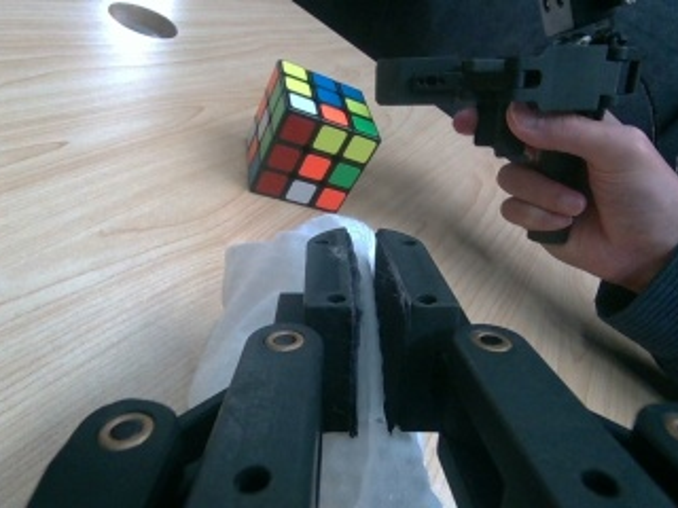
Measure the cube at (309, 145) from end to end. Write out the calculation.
Real size ≈ 7.5 cm
Opposite edges: (288, 199), (336, 81)
Size in the image = sqrt((336 - 288)^2 + (199 - 81)^2) = 127 px
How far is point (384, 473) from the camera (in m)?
0.084
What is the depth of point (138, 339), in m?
0.172
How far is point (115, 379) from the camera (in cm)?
15.8
